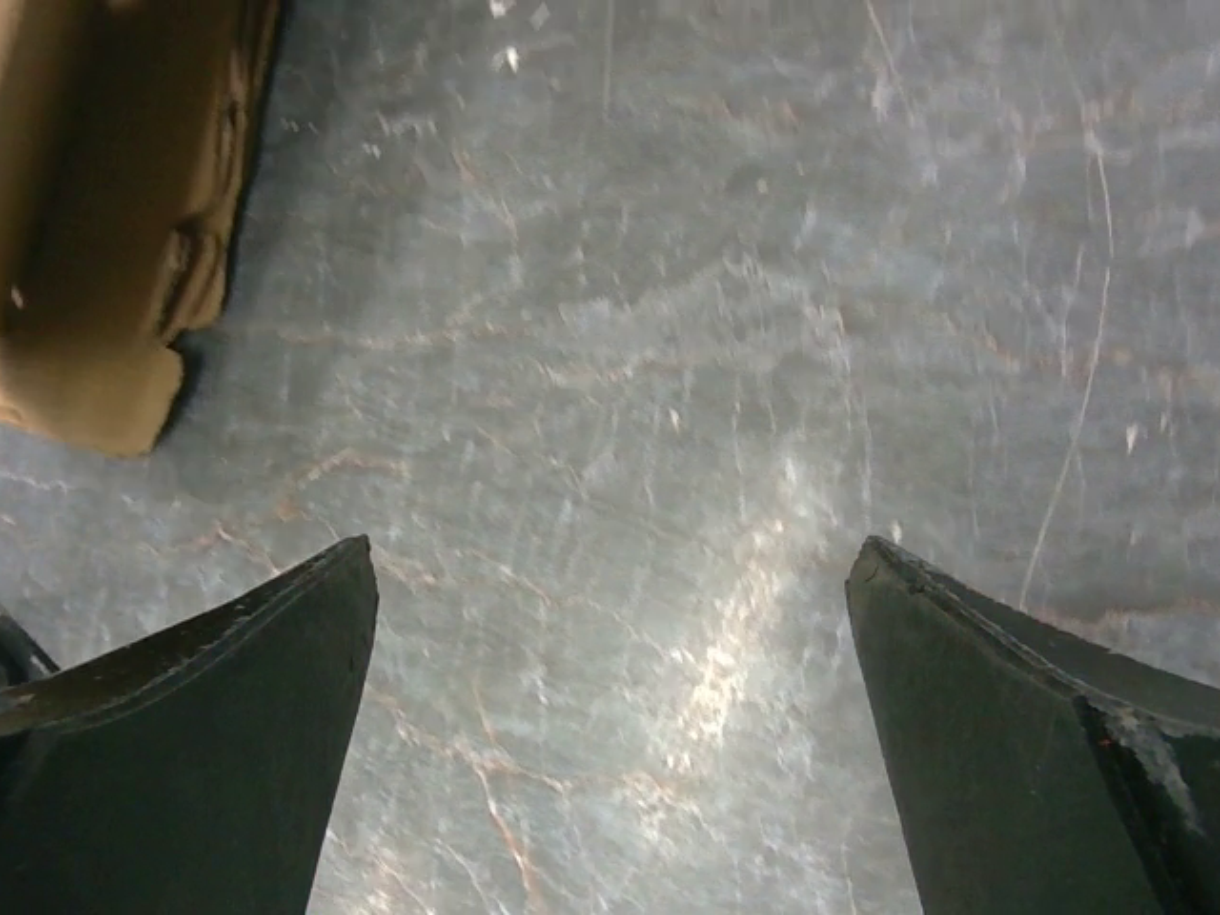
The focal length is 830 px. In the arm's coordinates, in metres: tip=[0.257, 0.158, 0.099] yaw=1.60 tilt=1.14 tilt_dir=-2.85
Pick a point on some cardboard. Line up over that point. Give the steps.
Cardboard: at (75, 380)
Where the gripper would land: (781, 572)
Offset right in the picture ≈ -0.345 m
Offset up in the picture ≈ 0.101 m
Picture right, in the arm's axes = (cos(yaw), sin(yaw)) = (cos(1.60), sin(1.60)) = (-0.029, 1.000)
Picture up, in the arm's axes = (-sin(yaw), cos(yaw)) = (-1.000, -0.029)
Move = offset right × picture right + offset up × picture up = -0.345 × (-0.029, 1.000) + 0.101 × (-1.000, -0.029) = (-0.091, -0.348) m
Target = tip + move = (0.257, 0.158) + (-0.091, -0.348) = (0.166, -0.190) m
Length of the move = √((-0.091)² + (-0.348)²) = 0.360 m
Lined up before the move (within 0.02 m)? 0.360 ≥ 0.02, so no
